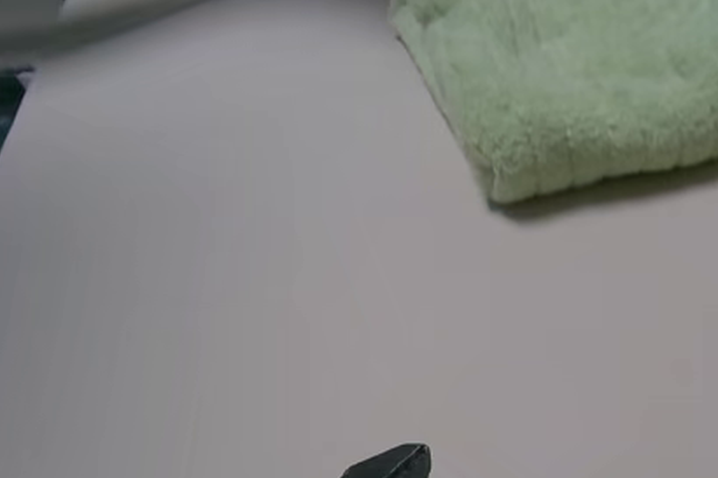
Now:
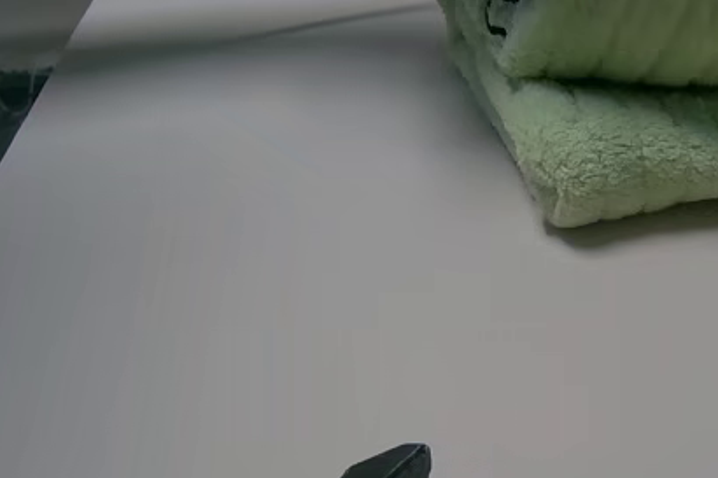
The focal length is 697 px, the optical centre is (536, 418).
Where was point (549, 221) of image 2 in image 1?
[490, 197]
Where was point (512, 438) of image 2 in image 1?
[452, 379]
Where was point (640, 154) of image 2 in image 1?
[564, 135]
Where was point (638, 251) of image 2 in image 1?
[569, 220]
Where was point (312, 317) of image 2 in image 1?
[284, 283]
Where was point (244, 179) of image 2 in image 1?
[221, 162]
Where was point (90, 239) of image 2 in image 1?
[85, 218]
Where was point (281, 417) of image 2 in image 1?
[258, 366]
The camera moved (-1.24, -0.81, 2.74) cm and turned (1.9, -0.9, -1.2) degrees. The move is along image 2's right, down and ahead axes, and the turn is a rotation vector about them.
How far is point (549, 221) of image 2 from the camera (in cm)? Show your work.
Same point in image 1: (490, 197)
Lens distortion: small
With the camera's turn undone = (490, 197) rotated by (-1.9, 0.9, 1.2) degrees = (506, 222)
Parallax in x = 506 − 549 = -43 px
Pixels from centre = 506 − 536 = -30 px
Depth = (focal length × move right − pixels from centre × move ahead) ÷ parallax = (697 × (-1.24) − (-30) × 2.74) ÷ (-43) = (-864.28 − (-82.2)) ÷ (-43) = -782.08 ÷ (-43) = 18.2 cm
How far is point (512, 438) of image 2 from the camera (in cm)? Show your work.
Same point in image 1: (452, 379)
Lens distortion: small
With the camera's turn undone = (452, 379) rotated by (-1.9, 0.9, 1.2) degrees = (464, 401)
Parallax in x = 464 − 512 = -48 px
Pixels from centre = 464 − 536 = -72 px
Depth = (focal length × move right − pixels from centre × move ahead) ÷ parallax = (697 × (-1.24) − (-72) × 2.74) ÷ (-48) = (-864.28 − (-197.28)) ÷ (-48) = -667 ÷ (-48) = 13.9 cm
